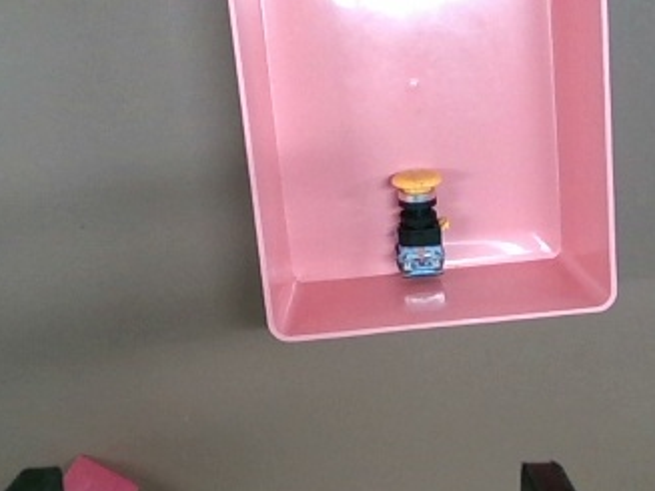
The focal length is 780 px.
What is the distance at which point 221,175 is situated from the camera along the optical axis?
612 mm

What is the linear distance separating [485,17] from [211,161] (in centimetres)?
23.8

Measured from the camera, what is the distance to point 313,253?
62.7 cm

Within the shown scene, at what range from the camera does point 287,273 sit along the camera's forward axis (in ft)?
1.993

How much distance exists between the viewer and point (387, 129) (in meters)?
0.598

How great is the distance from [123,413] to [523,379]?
33.8 centimetres

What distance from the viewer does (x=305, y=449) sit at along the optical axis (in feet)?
2.212

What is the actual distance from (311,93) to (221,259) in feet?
0.500

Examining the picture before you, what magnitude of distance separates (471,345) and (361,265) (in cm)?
11.5

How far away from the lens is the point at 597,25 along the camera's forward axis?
1.604 feet

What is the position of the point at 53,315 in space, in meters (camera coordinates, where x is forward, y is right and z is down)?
(0.646, -0.225, 0.057)

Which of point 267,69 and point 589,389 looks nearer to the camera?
point 267,69

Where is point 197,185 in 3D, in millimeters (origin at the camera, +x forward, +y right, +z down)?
(614, -103, -48)

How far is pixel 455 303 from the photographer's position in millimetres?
559

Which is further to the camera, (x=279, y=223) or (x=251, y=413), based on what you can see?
(x=251, y=413)

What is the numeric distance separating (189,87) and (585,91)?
0.962 feet

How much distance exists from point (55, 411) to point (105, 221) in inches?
6.87

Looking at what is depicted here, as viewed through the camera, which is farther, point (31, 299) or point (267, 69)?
point (31, 299)

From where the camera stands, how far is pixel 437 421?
664mm

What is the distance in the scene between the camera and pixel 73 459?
26.83 inches

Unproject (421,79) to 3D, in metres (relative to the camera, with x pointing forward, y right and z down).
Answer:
(0.587, 0.072, -0.128)
